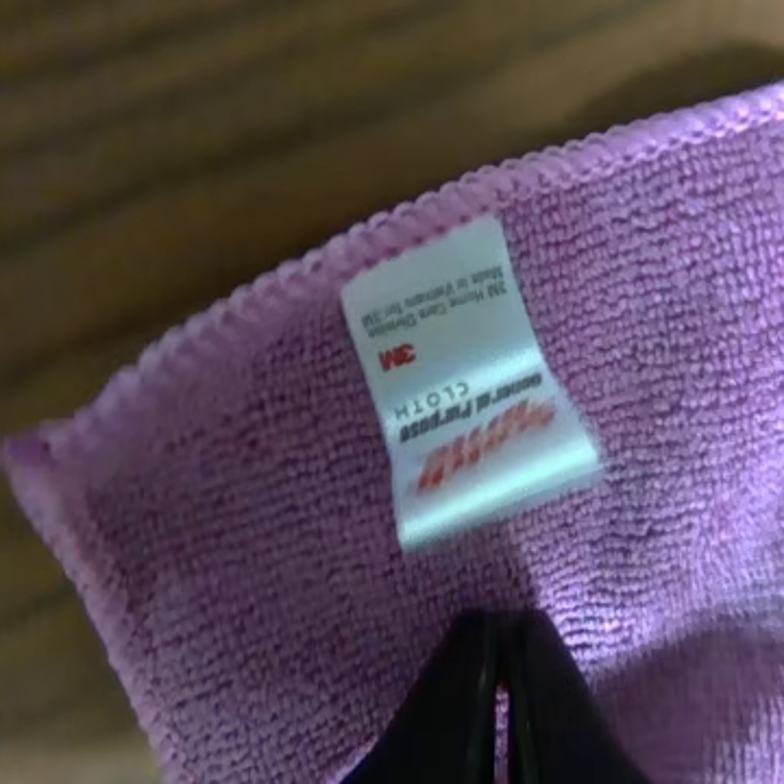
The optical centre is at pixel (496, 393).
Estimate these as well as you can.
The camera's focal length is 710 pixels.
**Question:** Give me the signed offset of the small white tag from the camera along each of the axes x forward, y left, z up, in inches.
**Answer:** (3.6, 0.0, -0.3)

